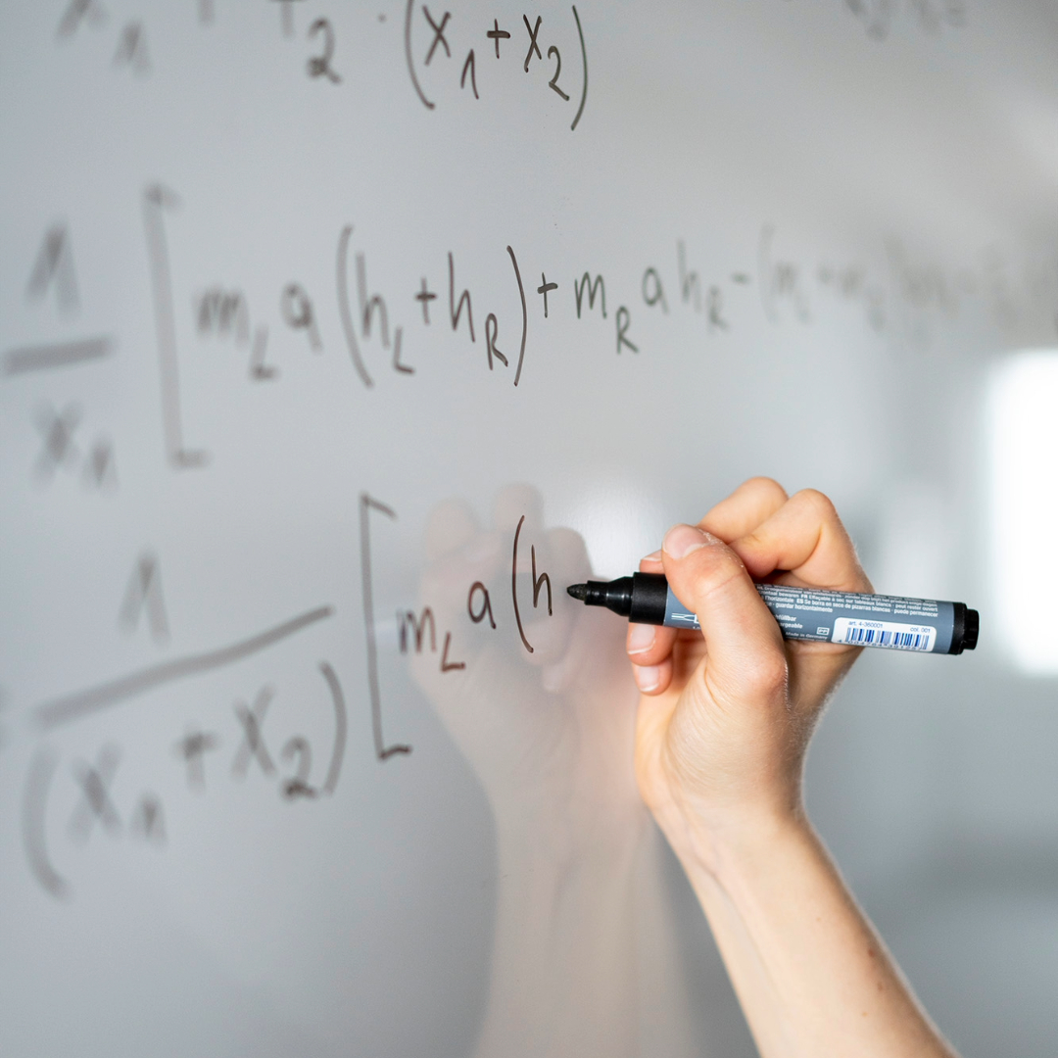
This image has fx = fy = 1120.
**From the camera's point of view, is the spot at pixel column 190, row 770 or the black marker farther away?**
The black marker

**From the camera's point of view, is the spot at pixel column 1019, row 560 or the spot at pixel column 644, row 734 farther away?**
The spot at pixel column 1019, row 560

**Is the spot at pixel column 201, row 328 out past 10 centimetres from the camera? True or false?**
True

